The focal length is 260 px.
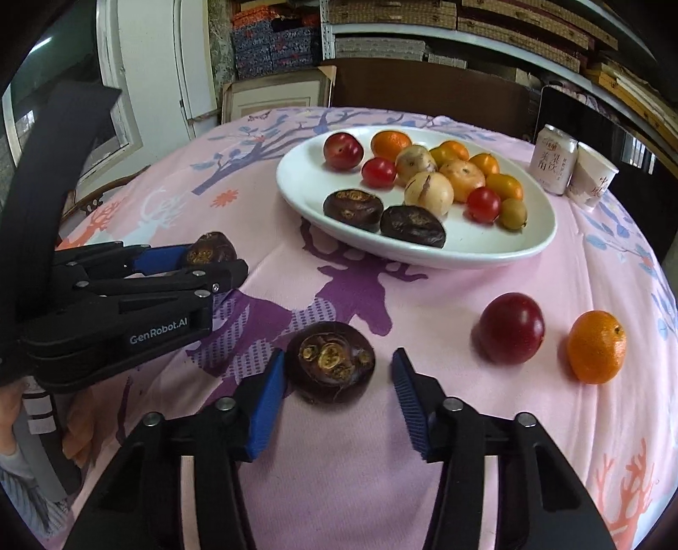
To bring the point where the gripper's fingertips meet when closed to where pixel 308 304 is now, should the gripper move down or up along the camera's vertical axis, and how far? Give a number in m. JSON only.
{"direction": "up", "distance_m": 0.027}

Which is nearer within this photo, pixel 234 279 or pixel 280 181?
pixel 234 279

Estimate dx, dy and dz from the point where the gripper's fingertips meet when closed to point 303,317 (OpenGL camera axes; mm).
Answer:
(-22, 20, -19)

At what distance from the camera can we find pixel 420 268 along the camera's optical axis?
168mm

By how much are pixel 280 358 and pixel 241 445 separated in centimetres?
5.3

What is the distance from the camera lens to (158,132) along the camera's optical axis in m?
0.87

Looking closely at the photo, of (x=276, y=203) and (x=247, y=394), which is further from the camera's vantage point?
(x=276, y=203)

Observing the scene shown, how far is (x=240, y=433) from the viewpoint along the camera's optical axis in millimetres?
66

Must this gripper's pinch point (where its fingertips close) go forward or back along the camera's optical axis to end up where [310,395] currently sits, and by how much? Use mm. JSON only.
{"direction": "back", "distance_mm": 20}

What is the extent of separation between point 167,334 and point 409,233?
0.13 m

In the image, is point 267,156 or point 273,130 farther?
point 273,130

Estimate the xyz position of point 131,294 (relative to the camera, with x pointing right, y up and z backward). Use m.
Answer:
(-0.081, -0.002, -0.077)

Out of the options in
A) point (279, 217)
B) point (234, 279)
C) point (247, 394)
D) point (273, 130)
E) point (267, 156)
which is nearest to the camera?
point (247, 394)

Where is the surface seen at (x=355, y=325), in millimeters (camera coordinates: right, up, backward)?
(8, -21, -143)

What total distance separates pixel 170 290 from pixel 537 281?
235mm

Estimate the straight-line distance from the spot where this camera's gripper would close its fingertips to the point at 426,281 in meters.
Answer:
0.08

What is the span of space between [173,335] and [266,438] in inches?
2.06

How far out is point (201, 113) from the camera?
1.03 metres

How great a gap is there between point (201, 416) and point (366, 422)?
2.90 inches

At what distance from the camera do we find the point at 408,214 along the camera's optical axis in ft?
0.52

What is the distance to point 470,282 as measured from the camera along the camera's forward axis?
0.16 meters

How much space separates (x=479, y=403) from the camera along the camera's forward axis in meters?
0.11

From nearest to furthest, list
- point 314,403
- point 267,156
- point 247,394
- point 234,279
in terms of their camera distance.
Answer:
point 247,394 → point 314,403 → point 234,279 → point 267,156

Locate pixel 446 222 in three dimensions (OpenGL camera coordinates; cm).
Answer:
(8.4, 5.3, -19.2)

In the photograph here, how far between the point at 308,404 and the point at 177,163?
16.20 inches

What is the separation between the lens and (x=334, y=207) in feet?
0.55

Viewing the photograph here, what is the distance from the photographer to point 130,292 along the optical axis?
0.08m
